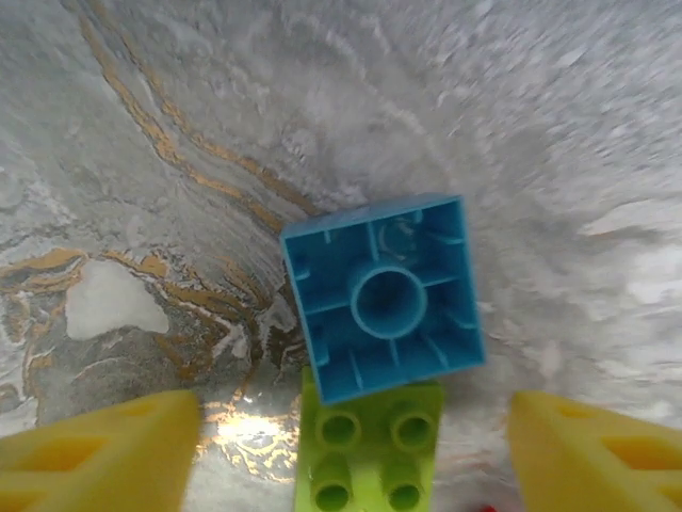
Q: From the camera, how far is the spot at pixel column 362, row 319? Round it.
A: Approx. 7cm
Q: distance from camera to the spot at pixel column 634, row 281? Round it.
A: Approx. 10cm
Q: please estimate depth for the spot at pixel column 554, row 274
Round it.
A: Approx. 10cm
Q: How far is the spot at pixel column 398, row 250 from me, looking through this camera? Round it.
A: Approx. 9cm
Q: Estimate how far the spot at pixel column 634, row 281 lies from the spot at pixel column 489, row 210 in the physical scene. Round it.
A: Approx. 4cm
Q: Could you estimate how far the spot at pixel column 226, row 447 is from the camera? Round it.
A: Approx. 10cm
